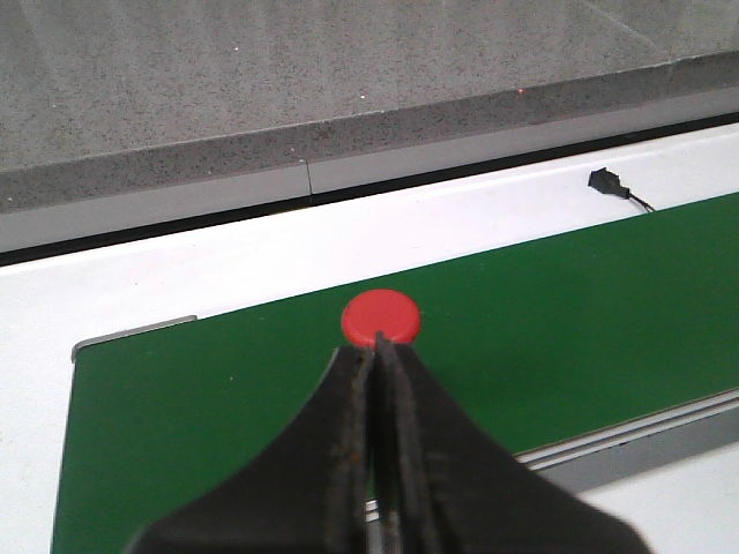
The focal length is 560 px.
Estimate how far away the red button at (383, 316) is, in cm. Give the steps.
Physical size ~ 3.1 cm
Opposite edges: (342, 322), (419, 312)
Size in the image = sqrt((419 - 342)**2 + (322 - 312)**2) = 78 px
Depth = focal length * physical size / size in the image = 560 * 3.1 / 78 = 22.3 cm
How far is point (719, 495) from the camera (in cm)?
33.7
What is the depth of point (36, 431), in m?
0.396
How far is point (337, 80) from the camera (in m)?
0.568
